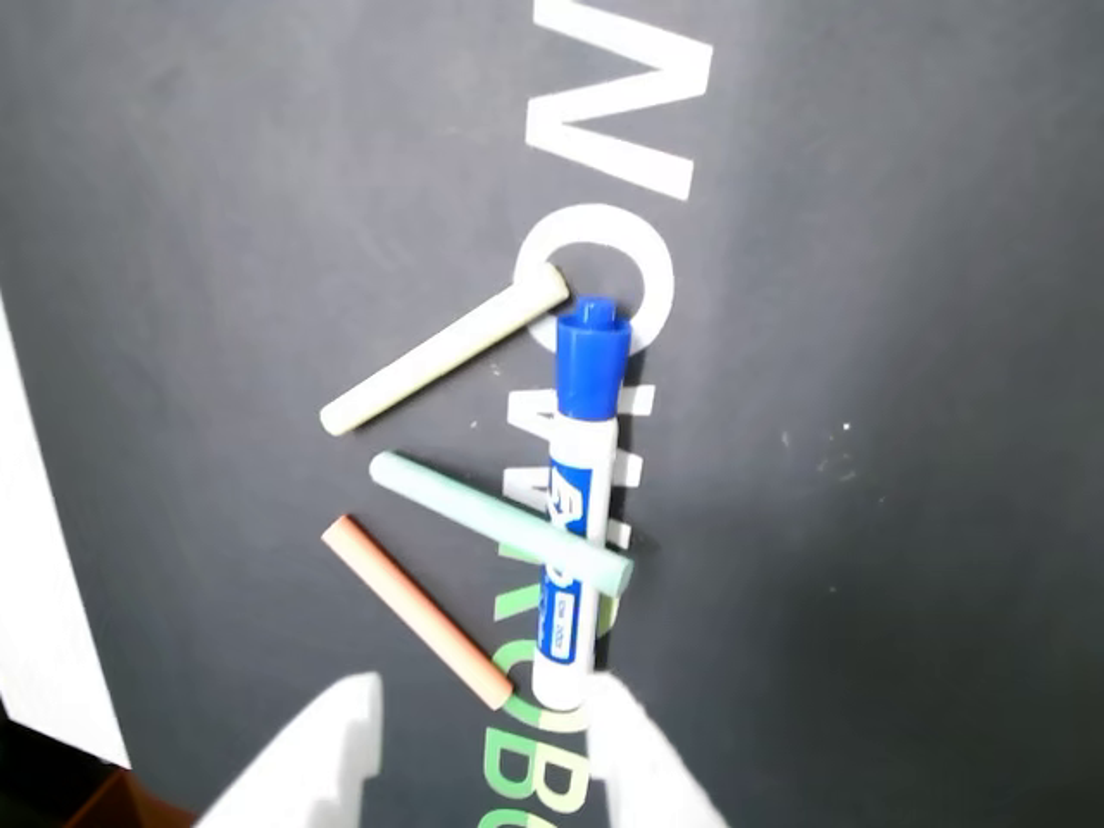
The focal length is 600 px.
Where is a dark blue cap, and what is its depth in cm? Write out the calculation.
Location: (592, 337)
Opposite edges: (590, 420), (595, 298)
Size in pixels = √((595 - 590)² + (420 - 298)²) = 122 px
Actual size ≈ 2.9 cm
Distance = focal length × actual size / size in pixels = 600 × 2.9 / 122 = 14.3 cm
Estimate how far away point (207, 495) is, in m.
0.205
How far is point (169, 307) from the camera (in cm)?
18.0
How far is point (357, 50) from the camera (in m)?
0.140
